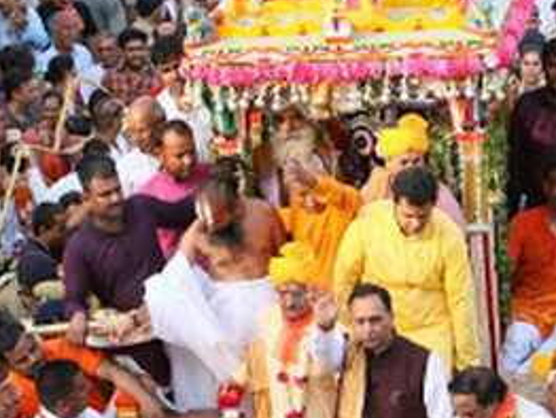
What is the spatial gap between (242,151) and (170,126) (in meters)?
0.38

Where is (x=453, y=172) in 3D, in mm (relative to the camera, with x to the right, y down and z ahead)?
(775, -159, 11492)

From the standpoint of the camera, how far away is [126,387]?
10.8 m

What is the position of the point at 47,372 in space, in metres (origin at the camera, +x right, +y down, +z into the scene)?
(-0.89, 0.63, 10.07)

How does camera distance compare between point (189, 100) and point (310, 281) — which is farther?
point (189, 100)

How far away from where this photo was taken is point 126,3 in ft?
62.4

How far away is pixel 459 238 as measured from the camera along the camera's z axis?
10501mm

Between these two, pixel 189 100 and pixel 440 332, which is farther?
pixel 189 100

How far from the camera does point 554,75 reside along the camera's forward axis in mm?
12119

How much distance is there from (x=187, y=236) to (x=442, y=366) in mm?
1322

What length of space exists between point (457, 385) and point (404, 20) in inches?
85.0

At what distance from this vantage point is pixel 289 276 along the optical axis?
1005 centimetres

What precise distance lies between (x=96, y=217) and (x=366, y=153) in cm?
147

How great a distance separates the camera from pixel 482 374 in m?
9.70

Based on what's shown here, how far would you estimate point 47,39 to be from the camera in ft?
57.1

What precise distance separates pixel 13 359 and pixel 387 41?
6.95ft

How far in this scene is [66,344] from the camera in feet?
35.5

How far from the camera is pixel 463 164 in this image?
1133 cm

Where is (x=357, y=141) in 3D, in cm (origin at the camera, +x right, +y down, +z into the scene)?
(36, -31, 1181)

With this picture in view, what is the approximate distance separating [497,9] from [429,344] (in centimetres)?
172
